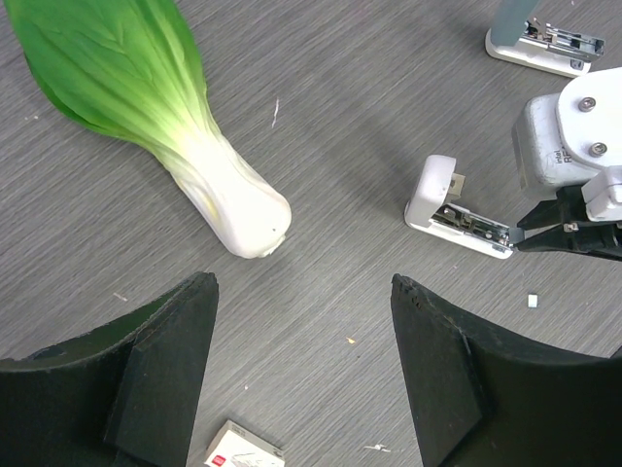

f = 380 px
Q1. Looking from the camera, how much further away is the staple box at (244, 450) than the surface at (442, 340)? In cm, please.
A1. 19.1

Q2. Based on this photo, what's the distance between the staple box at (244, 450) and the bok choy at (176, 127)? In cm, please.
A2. 23.6

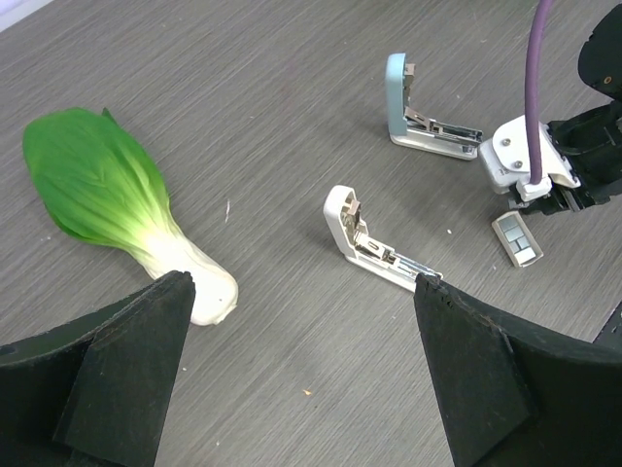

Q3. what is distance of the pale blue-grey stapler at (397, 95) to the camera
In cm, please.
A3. 35.5

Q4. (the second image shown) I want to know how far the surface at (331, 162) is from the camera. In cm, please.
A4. 42.4

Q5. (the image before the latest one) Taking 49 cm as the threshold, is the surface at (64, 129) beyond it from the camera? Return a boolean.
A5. False

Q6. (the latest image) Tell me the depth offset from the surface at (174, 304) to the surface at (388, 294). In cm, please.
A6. 26.5

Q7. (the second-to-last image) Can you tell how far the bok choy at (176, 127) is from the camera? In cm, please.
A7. 24.0

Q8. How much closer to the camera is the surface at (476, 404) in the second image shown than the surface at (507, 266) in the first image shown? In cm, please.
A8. 24.9

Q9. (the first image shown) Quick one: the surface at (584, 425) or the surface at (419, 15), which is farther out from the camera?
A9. surface at (419, 15)

